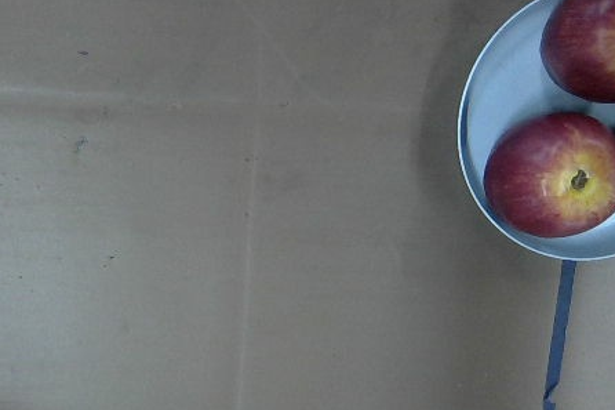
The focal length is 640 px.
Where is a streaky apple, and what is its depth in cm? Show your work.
Position in the image: (557, 174)
Edge pixels: (540, 116), (570, 235)
Apparent size = √((570 − 540)² + (235 − 116)²) = 123 px
Real size ≈ 7.7 cm
Distance from the camera = focal length × real size / apparent size = 640 × 7.7 / 123 = 40.1 cm
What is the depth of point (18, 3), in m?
0.427
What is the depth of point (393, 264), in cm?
45.9
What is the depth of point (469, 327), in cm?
46.7
